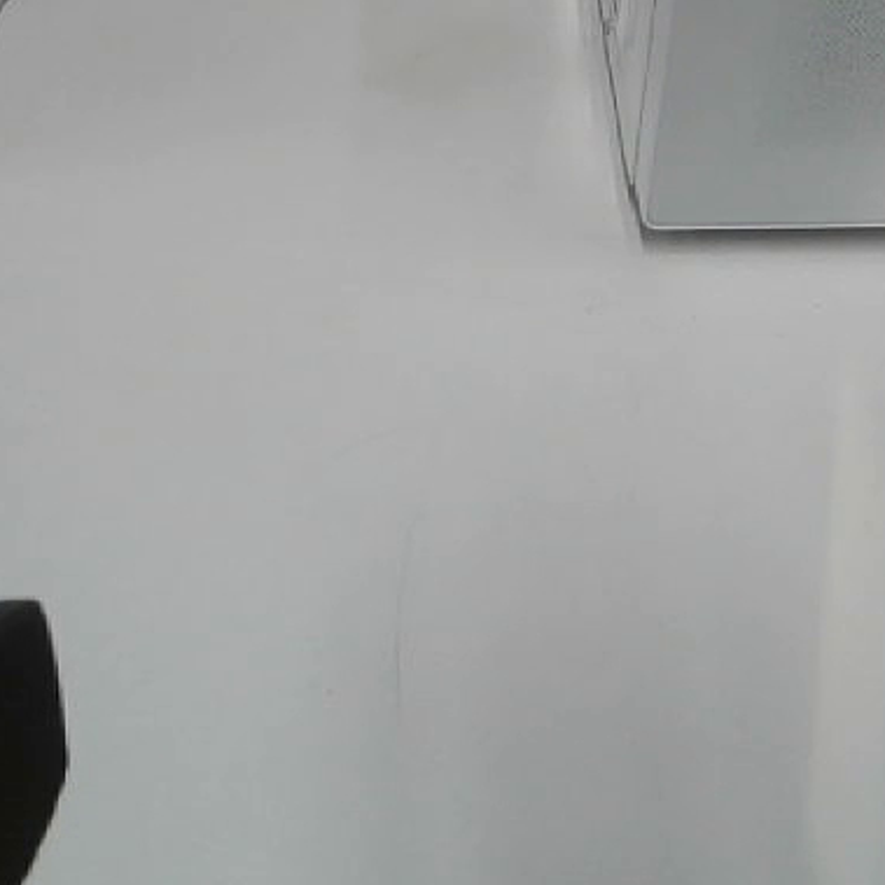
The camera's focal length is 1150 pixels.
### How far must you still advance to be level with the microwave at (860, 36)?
~0.362m

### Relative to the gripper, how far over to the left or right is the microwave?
right 0.143m

